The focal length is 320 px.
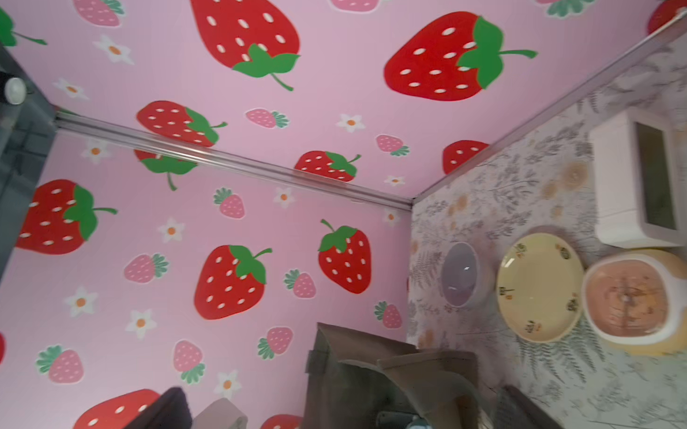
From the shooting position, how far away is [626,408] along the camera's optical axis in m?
0.35

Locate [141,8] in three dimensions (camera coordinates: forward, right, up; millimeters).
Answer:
(488, -307, 291)

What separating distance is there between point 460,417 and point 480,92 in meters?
0.52

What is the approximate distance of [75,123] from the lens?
77.1 centimetres

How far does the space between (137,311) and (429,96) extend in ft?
2.54

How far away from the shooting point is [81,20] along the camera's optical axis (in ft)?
1.71

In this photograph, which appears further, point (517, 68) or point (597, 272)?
point (517, 68)

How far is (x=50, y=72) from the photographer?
2.111ft

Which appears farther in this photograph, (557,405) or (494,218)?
(494,218)

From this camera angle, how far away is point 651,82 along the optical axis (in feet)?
1.29

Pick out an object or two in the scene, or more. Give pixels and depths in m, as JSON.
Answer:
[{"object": "loop handle", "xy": [432, 360], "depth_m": 0.522}]

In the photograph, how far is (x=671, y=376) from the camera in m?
0.32

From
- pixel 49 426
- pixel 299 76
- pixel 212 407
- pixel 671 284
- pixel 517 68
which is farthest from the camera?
pixel 49 426

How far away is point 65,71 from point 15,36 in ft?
0.26

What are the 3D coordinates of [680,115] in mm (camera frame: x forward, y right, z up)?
(358, 377, 102)

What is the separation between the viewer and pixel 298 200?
921 millimetres

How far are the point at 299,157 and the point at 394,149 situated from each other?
0.837 feet

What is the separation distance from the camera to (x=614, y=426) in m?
0.35
